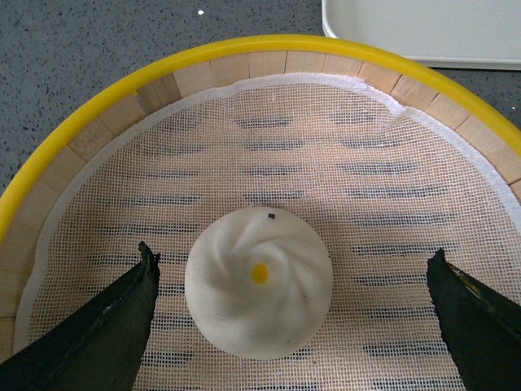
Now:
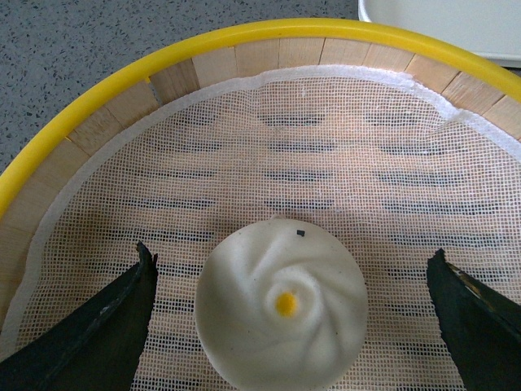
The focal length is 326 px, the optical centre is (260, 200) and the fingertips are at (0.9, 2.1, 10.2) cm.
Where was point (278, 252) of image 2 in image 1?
[252, 232]
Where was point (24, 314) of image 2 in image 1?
[35, 302]
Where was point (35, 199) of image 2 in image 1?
[41, 200]
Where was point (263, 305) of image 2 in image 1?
[241, 276]
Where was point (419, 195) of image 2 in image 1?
[378, 182]
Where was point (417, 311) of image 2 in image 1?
[378, 281]
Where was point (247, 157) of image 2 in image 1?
[226, 157]
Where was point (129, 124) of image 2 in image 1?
[120, 132]
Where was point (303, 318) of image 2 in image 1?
[274, 284]
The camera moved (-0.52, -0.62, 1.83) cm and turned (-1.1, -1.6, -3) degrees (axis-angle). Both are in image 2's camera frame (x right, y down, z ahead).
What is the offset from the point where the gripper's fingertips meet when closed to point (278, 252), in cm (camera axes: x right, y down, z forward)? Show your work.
In image 1: (252, 232)
Lens distortion: small
Without the rotation = (252, 232) rotated by (1.1, 1.6, 3) degrees = (260, 225)
Shift in y = 225 − 252 = -27 px
Pixels from centre = 225 − 200 = 25 px
Depth = (focal length × move down − pixels from centre × move ahead) ÷ shift = (326 × (-0.62) − 25 × 1.83) ÷ (-27) = (-202.12 − 45.75) ÷ (-27) = -247.87 ÷ (-27) = 9.2 cm
Right of the camera = (x − centre x) × depth ÷ focal length = (278 − 260) × 9.2 ÷ 326 = 0.5 cm
Down from the camera = (y − centre y) × depth ÷ focal length = (252 − 200) × 9.2 ÷ 326 = 1.5 cm
From the fingertips = (right, down, depth) − fingertips = (0.5, 1.5, 9.2) − (0.9, 2.1, 10.2) = (-0.4, -0.6, -1.0) cm
Between the fingers? maybe
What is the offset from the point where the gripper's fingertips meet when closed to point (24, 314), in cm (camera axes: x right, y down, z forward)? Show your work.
In image 1: (35, 302)
Lens distortion: small
Without the rotation = (35, 302) rotated by (1.1, 1.6, 3) degrees = (45, 282)
Shift in y = 282 − 314 = -32 px
Pixels from centre = 282 − 200 = 82 px
Depth = (focal length × move down − pixels from centre × move ahead) ÷ shift = (326 × (-0.62) − 82 × 1.83) ÷ (-32) = (-202.12 − 150.06) ÷ (-32) = -352.18 ÷ (-32) = 11.0 cm
Right of the camera = (x − centre x) × depth ÷ focal length = (24 − 260) × 11.0 ÷ 326 = -8.0 cm
Down from the camera = (y − centre y) × depth ÷ focal length = (314 − 200) × 11.0 ÷ 326 = 3.8 cm
From the fingertips = (right, down, depth) − fingertips = (-8.0, 3.8, 11.0) − (0.9, 2.1, 10.2) = (-8.9, 1.7, 0.8) cm
Between the fingers? no
